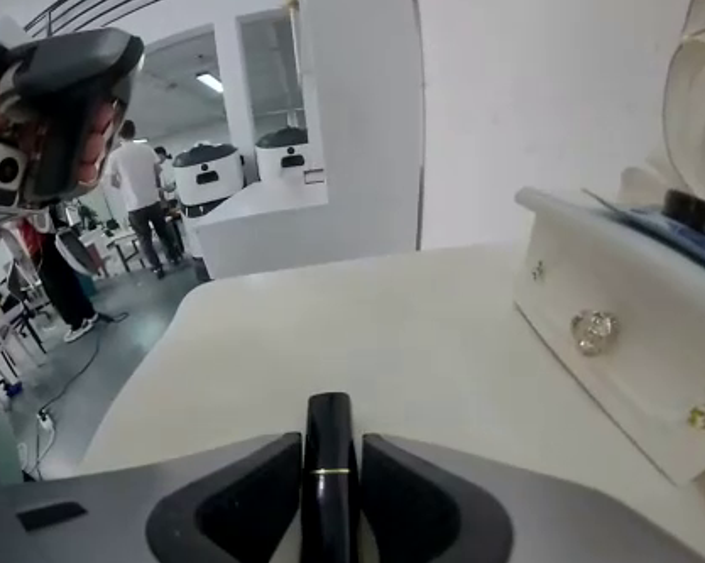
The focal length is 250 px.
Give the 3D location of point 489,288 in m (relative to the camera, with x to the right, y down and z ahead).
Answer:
(0.124, 0.004, 0.219)

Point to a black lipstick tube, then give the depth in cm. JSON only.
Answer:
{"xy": [327, 479], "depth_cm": 8.8}

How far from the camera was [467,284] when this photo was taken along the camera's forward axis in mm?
226

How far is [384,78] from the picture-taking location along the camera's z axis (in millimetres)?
508

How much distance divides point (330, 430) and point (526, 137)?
413 mm

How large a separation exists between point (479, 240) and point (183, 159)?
1.982m

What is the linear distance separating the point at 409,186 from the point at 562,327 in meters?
0.564

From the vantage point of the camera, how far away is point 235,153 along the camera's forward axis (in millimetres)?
1759

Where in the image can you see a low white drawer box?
(628,344)

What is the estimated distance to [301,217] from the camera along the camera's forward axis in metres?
0.613

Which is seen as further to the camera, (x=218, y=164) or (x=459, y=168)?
(x=218, y=164)

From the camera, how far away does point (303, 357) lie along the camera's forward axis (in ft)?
0.509

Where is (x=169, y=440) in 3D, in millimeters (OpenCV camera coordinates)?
(-97, 83, 99)

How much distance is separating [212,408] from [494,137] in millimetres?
494

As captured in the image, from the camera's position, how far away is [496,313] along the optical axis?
0.186m

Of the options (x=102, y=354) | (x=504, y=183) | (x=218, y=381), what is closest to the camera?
(x=218, y=381)

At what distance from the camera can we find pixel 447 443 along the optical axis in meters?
0.103

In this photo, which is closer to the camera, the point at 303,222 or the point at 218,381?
the point at 218,381

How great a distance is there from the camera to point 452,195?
52.9cm
